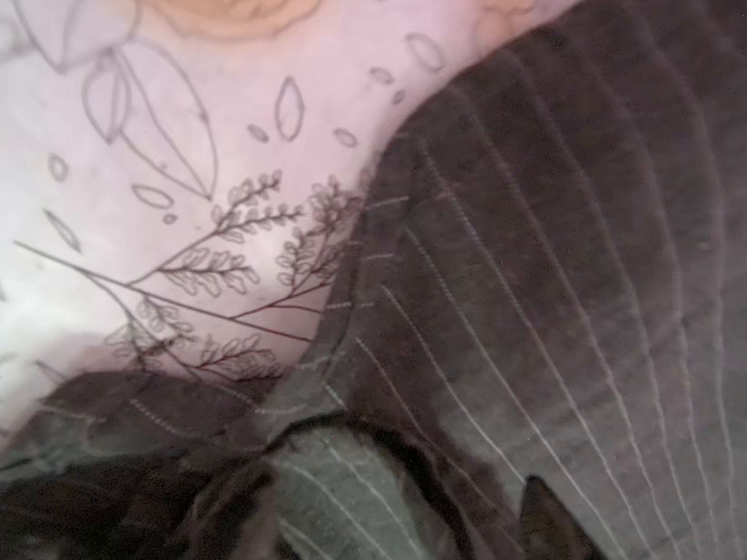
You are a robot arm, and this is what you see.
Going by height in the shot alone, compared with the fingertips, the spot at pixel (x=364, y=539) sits lower.
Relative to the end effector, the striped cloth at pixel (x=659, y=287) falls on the right.
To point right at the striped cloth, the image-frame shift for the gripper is up.
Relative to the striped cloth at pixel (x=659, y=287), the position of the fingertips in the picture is lower.
